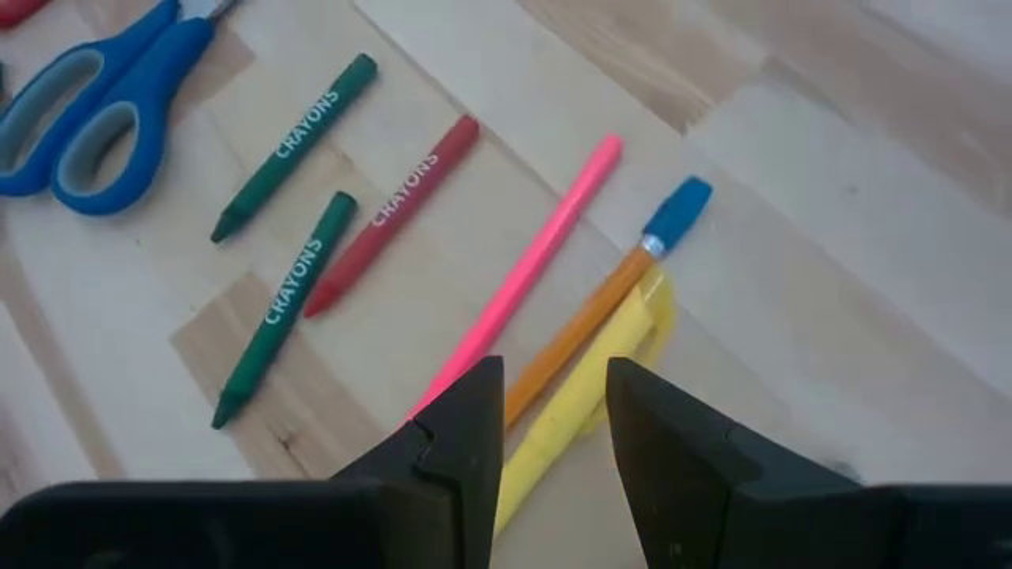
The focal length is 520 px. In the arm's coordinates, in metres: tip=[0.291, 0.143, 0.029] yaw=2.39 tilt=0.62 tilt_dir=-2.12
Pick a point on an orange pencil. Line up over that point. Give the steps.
Orange pencil: pixel (680, 211)
Going straight down, the gripper lands at: (564, 386)
Offset right in the picture ≈ 0.037 m
Offset up in the picture ≈ 0.053 m
Picture right, in the arm's axes = (cos(yaw), sin(yaw)) = (cos(2.39), sin(2.39)) = (-0.731, 0.683)
Picture up, in the arm's axes = (-sin(yaw), cos(yaw)) = (-0.683, -0.731)
Move = offset right · picture right + offset up · picture up = 0.037 · (-0.731, 0.683) + 0.053 · (-0.683, -0.731) = (-0.063, -0.013) m
Target = tip + move = (0.291, 0.143) + (-0.063, -0.013) = (0.228, 0.130) m
Distance to move = √((-0.063)² + (-0.013)²) = 0.064 m
Lined up before moving (within 0.02 m)? 0.064 ≥ 0.02, so no
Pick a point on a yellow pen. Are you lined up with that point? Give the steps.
Yellow pen: pixel (634, 334)
Going straight down, the gripper lands at: (564, 386)
Offset right in the picture ≈ 0.021 m
Offset up in the picture ≈ 0.014 m
Picture right, in the arm's axes = (cos(yaw), sin(yaw)) = (cos(2.39), sin(2.39)) = (-0.731, 0.683)
Picture up, in the arm's axes = (-sin(yaw), cos(yaw)) = (-0.683, -0.731)
Move = offset right · picture right + offset up · picture up = 0.021 · (-0.731, 0.683) + 0.014 · (-0.683, -0.731) = (-0.025, 0.004) m
Target = tip + move = (0.291, 0.143) + (-0.025, 0.004) = (0.266, 0.147) m
Distance to move = √((-0.025)² + 0.004²) = 0.025 m
Lined up (within 0.02 m)? 0.025 ≥ 0.02, so no
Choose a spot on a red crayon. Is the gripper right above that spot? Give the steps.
Red crayon: pixel (430, 173)
Going straight down, the gripper lands at: (564, 386)
Offset right in the picture ≈ -0.044 m
Offset up in the picture ≈ 0.072 m
Picture right, in the arm's axes = (cos(yaw), sin(yaw)) = (cos(2.39), sin(2.39)) = (-0.731, 0.683)
Picture up, in the arm's axes = (-sin(yaw), cos(yaw)) = (-0.683, -0.731)
Move = offset right · picture right + offset up · picture up = -0.044 · (-0.731, 0.683) + 0.072 · (-0.683, -0.731) = (-0.017, -0.083) m
Target = tip + move = (0.291, 0.143) + (-0.017, -0.083) = (0.274, 0.060) m
Distance to move = √((-0.017)² + (-0.083)²) = 0.085 m
Lined up (within 0.02 m)? 0.085 ≥ 0.02, so no
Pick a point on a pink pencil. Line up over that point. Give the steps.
Pink pencil: pixel (532, 269)
Going straight down, the gripper lands at: (564, 386)
Offset right in the picture ≈ -0.009 m
Offset up in the picture ≈ 0.036 m
Picture right, in the arm's axes = (cos(yaw), sin(yaw)) = (cos(2.39), sin(2.39)) = (-0.731, 0.683)
Picture up, in the arm's axes = (-sin(yaw), cos(yaw)) = (-0.683, -0.731)
Move = offset right · picture right + offset up · picture up = -0.009 · (-0.731, 0.683) + 0.036 · (-0.683, -0.731) = (-0.018, -0.032) m
Target = tip + move = (0.291, 0.143) + (-0.018, -0.032) = (0.273, 0.111) m
Distance to move = √((-0.018)² + (-0.032)²) = 0.037 m
Lined up before moving (within 0.02 m)? 0.037 ≥ 0.02, so no
